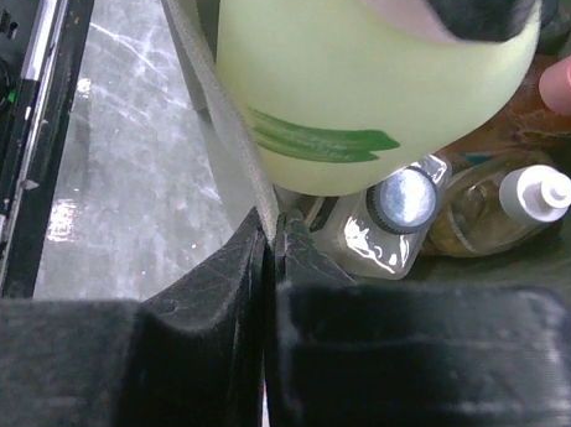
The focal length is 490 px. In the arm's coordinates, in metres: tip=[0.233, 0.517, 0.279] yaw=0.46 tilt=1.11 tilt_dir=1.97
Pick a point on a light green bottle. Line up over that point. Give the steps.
Light green bottle: at (346, 98)
Where the gripper would land: (253, 246)
Offset right in the image ≈ 0.010 m
Offset up in the image ≈ 0.022 m
Image right, in the arm's axes = (cos(yaw), sin(yaw)) = (cos(0.46), sin(0.46)) = (0.896, 0.444)
Image up, in the arm's axes = (-sin(yaw), cos(yaw)) = (-0.444, 0.896)
Move = offset right × image right + offset up × image up = 0.010 × (0.896, 0.444) + 0.022 × (-0.444, 0.896) = (-0.001, 0.024) m
Target = tip + move = (0.233, 0.517) + (-0.001, 0.024) = (0.232, 0.541) m
Distance to move = √((-0.001)² + 0.024²) = 0.024 m
Lined up to begin with (within 0.02 m)? 0.024 ≥ 0.02, so no
